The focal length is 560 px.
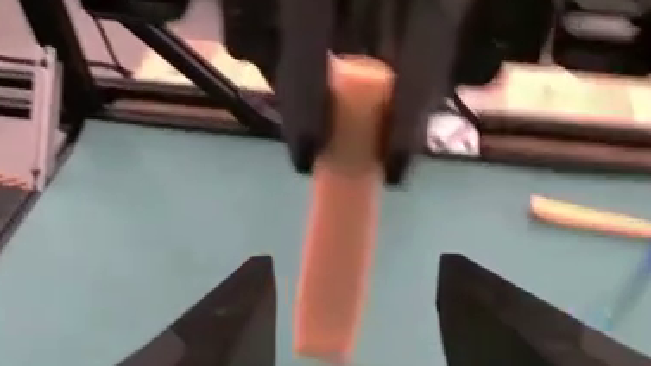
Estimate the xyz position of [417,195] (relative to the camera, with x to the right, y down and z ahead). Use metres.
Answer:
(0.091, 0.013, 0.576)

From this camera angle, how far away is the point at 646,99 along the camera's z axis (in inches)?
26.23

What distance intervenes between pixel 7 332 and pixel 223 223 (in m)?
0.21

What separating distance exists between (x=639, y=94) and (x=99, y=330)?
63.9 centimetres

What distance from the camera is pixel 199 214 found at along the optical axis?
56.6 cm

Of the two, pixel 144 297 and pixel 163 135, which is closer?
pixel 144 297

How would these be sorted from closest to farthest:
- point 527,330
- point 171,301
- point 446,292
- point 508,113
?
1. point 527,330
2. point 446,292
3. point 171,301
4. point 508,113

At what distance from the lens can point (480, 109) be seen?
64.6 cm

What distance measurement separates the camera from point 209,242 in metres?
0.54

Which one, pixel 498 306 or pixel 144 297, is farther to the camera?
pixel 144 297

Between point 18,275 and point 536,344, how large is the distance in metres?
0.55

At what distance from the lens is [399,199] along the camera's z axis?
1.887ft

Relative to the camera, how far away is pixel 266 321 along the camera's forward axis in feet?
0.30

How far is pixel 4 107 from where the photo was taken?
0.68m

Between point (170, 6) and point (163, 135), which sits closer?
point (170, 6)

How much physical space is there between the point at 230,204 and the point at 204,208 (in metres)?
0.03

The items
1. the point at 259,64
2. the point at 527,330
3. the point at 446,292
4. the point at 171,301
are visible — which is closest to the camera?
the point at 527,330

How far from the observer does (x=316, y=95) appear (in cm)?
11.4

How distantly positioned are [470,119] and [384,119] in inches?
21.08

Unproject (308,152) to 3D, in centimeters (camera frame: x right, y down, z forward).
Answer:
(-0.4, -0.6, 11.7)

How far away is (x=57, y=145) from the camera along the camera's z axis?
2.053 ft

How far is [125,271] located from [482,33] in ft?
1.46

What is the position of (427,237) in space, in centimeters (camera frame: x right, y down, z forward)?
(9.6, 5.2, 54.0)
